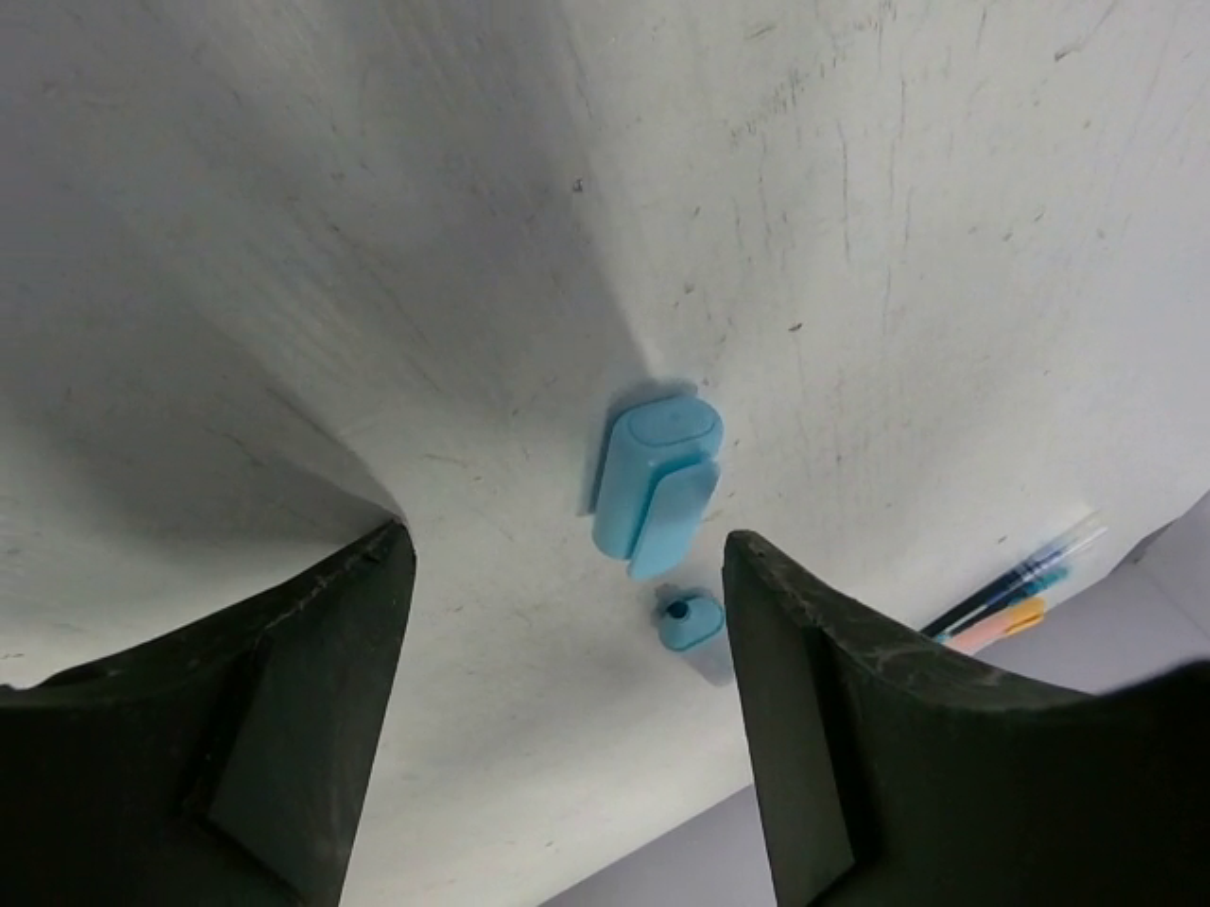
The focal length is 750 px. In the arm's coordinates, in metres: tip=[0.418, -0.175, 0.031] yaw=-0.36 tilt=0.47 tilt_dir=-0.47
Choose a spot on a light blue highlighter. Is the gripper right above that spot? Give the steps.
Light blue highlighter: at (662, 471)
Going straight down, the gripper lands at: (533, 488)
Offset right in the picture ≈ 0.022 m
Offset up in the picture ≈ 0.013 m
Picture right, in the arm's axes = (cos(yaw), sin(yaw)) = (cos(-0.36), sin(-0.36)) = (0.936, -0.352)
Picture up, in the arm's axes = (-sin(yaw), cos(yaw)) = (0.352, 0.936)
Move = offset right × picture right + offset up × picture up = 0.022 × (0.936, -0.352) + 0.013 × (0.352, 0.936) = (0.025, 0.004) m
Target = tip + move = (0.418, -0.175) + (0.025, 0.004) = (0.443, -0.171) m
Length of the move = √(0.025² + 0.004²) = 0.025 m
Lined up (within 0.02 m)? 0.025 ≥ 0.02, so no
